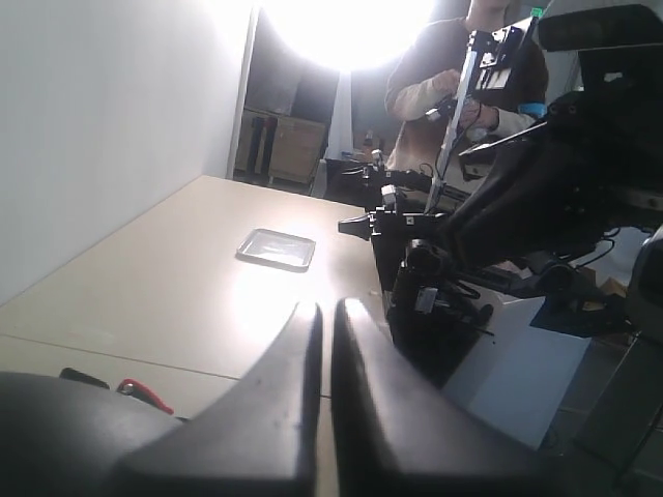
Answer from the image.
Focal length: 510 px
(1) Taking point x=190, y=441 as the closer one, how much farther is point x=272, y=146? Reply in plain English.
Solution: Point x=272, y=146 is more remote from the camera than point x=190, y=441 by 133.7 inches.
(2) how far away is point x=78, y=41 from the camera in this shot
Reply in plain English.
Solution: Along the camera's viewing axis, point x=78, y=41 is 30.7 inches out.
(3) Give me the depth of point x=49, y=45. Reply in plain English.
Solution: The depth of point x=49, y=45 is 28.0 inches.
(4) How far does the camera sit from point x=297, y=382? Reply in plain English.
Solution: From where the picture was taken, point x=297, y=382 is about 3.1 inches away.
